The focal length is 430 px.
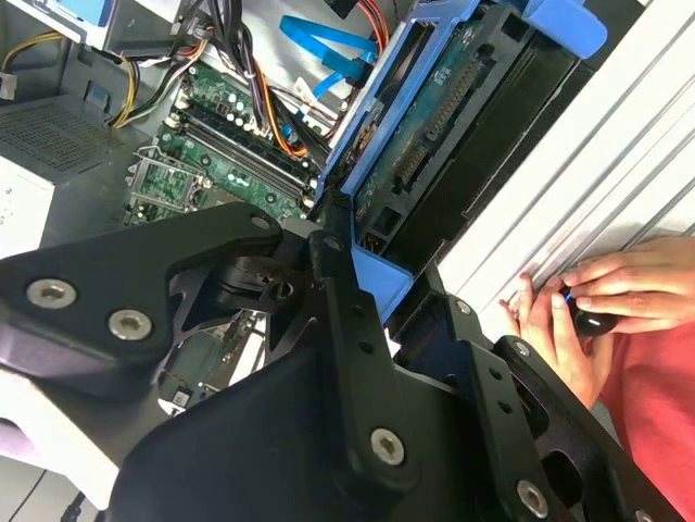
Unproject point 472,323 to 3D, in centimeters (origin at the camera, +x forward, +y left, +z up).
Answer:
(11.8, -3.5, -1.8)

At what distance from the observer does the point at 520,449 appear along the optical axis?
0.074 m

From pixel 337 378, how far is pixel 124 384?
0.032m

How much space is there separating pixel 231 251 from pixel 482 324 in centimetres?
47.5

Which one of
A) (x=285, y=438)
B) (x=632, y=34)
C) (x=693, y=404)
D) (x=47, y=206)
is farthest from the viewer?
(x=693, y=404)

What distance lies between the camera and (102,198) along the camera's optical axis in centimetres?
40.0

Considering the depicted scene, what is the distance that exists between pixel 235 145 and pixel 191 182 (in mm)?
67

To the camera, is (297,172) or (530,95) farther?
(297,172)

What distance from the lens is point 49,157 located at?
0.326 metres

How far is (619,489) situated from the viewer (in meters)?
0.082

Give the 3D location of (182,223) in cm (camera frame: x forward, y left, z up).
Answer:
(9.3, 3.5, 0.8)

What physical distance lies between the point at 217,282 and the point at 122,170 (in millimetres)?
366

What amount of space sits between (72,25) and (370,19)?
0.608 ft

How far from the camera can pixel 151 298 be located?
7.2cm

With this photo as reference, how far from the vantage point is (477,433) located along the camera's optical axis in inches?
3.03

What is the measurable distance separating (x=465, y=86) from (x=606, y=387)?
25.99 inches

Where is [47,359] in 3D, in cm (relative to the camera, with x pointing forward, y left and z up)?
(6.0, 4.2, -1.4)

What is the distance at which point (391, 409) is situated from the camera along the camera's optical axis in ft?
0.225

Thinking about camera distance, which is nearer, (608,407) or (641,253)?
(641,253)

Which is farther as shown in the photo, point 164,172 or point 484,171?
point 164,172

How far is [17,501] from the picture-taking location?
1.254m

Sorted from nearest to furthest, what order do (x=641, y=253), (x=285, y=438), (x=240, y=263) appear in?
(x=285, y=438)
(x=240, y=263)
(x=641, y=253)

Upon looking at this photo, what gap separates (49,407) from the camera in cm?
6.1
